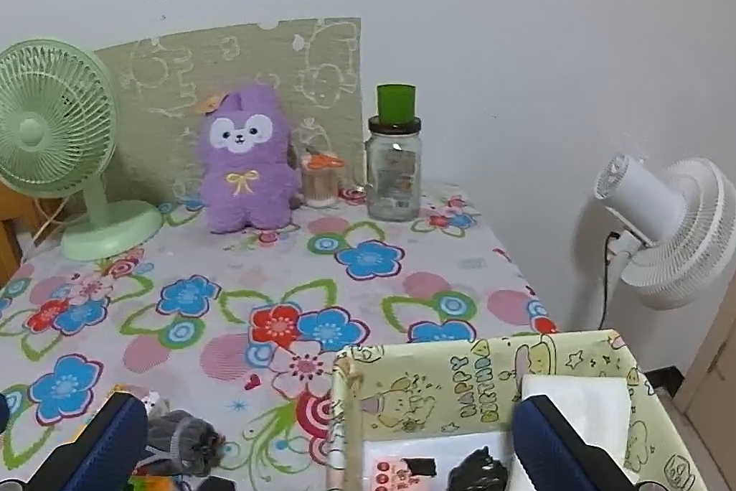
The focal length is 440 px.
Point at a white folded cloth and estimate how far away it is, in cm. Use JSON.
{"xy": [577, 405], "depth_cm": 23.7}
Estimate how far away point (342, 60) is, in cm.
63.4
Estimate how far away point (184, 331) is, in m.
0.44
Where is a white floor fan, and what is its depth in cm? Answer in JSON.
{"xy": [671, 226], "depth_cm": 57.8}
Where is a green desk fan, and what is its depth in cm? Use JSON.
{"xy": [45, 138], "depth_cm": 44.0}
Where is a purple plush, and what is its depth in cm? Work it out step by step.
Location: (251, 160)
Edges: (201, 161), (289, 155)
Span in pixels = sqrt((289 - 201)^2 + (161 - 155)^2) = 88 px
Physical span: about 12.8 cm
Depth = focal length * physical span / span in pixels = 440 * 12.8 / 88 = 64.0 cm
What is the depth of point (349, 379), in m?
0.26
